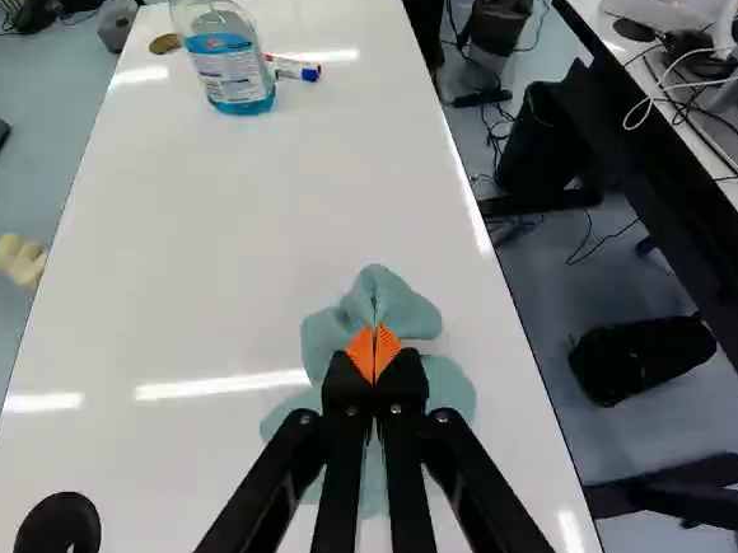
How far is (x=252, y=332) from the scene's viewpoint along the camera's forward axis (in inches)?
13.91

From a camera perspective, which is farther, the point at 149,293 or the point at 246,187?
the point at 246,187

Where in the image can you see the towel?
(392, 300)

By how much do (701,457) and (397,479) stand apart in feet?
4.887

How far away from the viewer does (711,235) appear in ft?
1.571

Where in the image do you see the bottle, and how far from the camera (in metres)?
[230, 65], 0.451 metres

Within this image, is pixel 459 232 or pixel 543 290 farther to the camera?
pixel 543 290

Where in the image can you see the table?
[208, 290]

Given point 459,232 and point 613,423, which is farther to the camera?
point 613,423

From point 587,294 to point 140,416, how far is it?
143.5cm

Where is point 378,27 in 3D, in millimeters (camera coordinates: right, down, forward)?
(20, -525, 651)

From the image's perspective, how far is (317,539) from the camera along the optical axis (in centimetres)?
8.1

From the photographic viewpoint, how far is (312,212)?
1.417 feet

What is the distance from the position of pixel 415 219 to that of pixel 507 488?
0.367 meters

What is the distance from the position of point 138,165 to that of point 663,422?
63.32 inches

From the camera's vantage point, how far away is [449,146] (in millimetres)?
492

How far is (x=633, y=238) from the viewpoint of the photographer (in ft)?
4.329

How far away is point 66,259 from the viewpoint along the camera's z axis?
39.9 centimetres

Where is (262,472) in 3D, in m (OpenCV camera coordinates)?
(-0.036, 0.067, 0.100)

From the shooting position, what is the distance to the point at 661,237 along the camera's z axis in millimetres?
588
